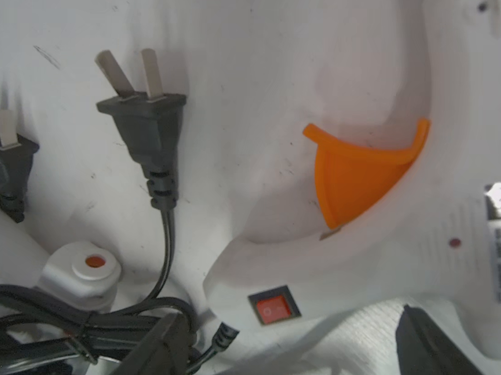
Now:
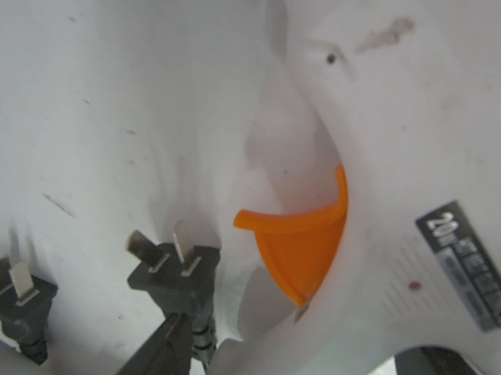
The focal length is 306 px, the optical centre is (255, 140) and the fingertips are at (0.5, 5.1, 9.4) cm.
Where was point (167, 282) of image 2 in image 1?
[131, 105]
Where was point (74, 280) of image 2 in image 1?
[54, 138]
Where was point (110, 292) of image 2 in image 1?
[85, 150]
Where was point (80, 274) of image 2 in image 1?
[60, 131]
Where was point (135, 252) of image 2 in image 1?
[105, 69]
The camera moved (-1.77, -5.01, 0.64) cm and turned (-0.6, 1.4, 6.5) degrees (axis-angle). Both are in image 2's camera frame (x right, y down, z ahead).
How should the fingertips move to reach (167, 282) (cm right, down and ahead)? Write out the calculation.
Same point in image 1: (131, 105)
Lens distortion: small
Without the rotation = (131, 105) rotated by (0.6, -1.4, -6.5) degrees = (119, 116)
Shift in y = 116 − 282 = -166 px
Pixels from centre = 116 − 140 = -24 px
Depth = (focal length × move down − pixels from centre × move ahead) ÷ shift = (306 × (-5.01) − (-24) × 0.64) ÷ (-166) = (-1533.06 − (-15.36)) ÷ (-166) = -1517.7 ÷ (-166) = 9.1 cm
Right of the camera ≈ -2.6 cm
Down from the camera ≈ 4.0 cm
From the fingertips = (right, down, depth) − fingertips = (-2.6, 4.0, 9.1) − (0.5, 5.1, 9.4) = (-3.1, -1.1, -0.3) cm
Between the fingers? maybe
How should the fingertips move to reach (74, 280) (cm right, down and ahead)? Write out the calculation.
Same point in image 1: (54, 138)
Lens distortion: small, but non-square pixels can throw off triangulation
Depth by eye ≈ 13.8 cm
Right of the camera ≈ -8.2 cm
Down from the camera ≈ 5.9 cm
From the fingertips = (right, down, depth) − fingertips = (-8.2, 5.9, 13.8) − (0.5, 5.1, 9.4) = (-8.7, 0.8, 4.4) cm
Between the fingers? no
